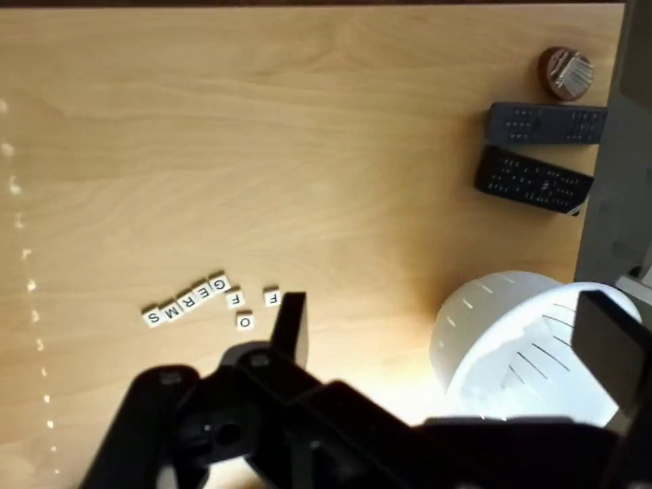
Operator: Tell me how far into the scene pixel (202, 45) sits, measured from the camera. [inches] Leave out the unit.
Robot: 18.2
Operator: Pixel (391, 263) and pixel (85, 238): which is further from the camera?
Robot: pixel (391, 263)
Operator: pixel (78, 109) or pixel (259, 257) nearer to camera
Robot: pixel (78, 109)
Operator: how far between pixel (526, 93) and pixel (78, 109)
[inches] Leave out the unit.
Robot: 18.5
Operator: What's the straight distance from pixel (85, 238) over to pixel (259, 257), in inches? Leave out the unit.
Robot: 6.8
